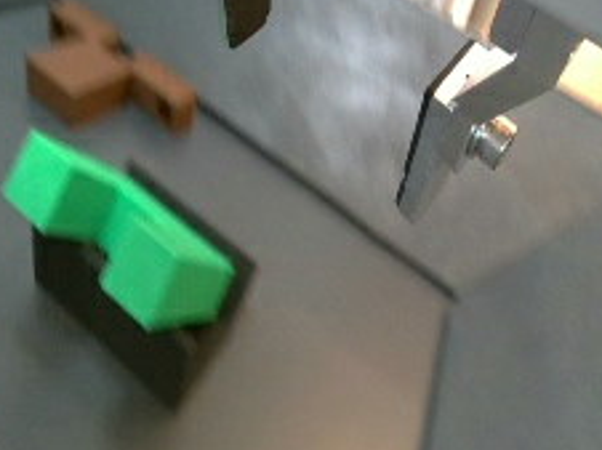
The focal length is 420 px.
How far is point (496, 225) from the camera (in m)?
0.414
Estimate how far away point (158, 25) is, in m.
0.493
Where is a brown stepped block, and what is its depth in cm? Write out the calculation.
Position in the image: (81, 83)
Endpoints: (78, 41), (78, 123)
Size in the image = 123 - 41 = 82 px
Real size ~ 7.5 cm
Distance = focal length * real size / size in the image = 420 * 7.5 / 82 = 38.4 cm
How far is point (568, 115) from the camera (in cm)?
43.0
